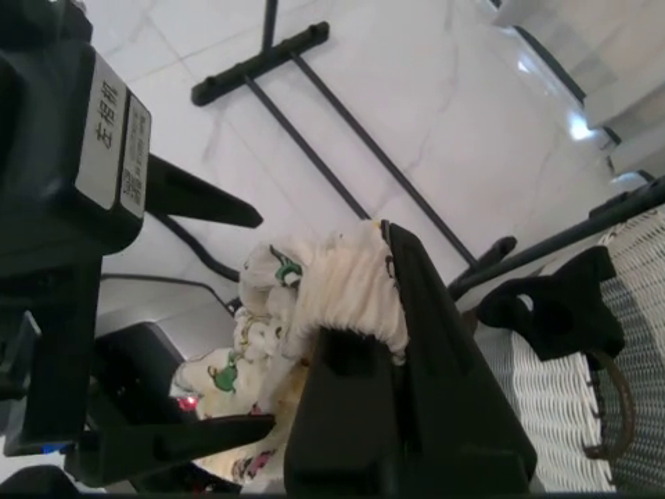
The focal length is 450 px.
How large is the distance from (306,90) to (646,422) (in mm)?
990

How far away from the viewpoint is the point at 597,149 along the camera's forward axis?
1287 mm

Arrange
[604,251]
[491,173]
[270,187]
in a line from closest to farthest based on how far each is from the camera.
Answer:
[604,251], [270,187], [491,173]

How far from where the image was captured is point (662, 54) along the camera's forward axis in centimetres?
108.6

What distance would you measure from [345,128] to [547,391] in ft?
2.461

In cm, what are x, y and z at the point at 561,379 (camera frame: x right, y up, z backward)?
(29.5, -16.7, -57.0)

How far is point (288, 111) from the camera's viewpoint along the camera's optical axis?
1080 mm

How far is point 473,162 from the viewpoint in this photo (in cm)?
116.7

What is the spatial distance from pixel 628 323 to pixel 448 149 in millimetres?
586

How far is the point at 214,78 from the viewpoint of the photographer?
1.014 meters

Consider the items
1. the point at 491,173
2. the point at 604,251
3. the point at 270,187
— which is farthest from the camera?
the point at 491,173

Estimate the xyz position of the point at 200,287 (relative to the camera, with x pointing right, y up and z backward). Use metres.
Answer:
(-0.200, -0.058, -0.682)

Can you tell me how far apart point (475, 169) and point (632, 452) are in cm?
70.5

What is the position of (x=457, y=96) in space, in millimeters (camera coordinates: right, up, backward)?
(342, 418, -1219)

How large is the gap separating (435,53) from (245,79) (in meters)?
0.546

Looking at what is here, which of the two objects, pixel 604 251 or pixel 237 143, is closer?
pixel 604 251

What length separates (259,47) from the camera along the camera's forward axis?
111.5 centimetres

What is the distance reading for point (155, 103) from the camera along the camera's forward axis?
3.285 ft

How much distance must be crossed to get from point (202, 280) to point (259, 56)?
21.41 inches

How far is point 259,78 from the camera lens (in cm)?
108.8

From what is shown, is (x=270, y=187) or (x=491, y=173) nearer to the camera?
(x=270, y=187)

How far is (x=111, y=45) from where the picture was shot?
1.016 metres

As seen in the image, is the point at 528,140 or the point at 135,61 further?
the point at 528,140
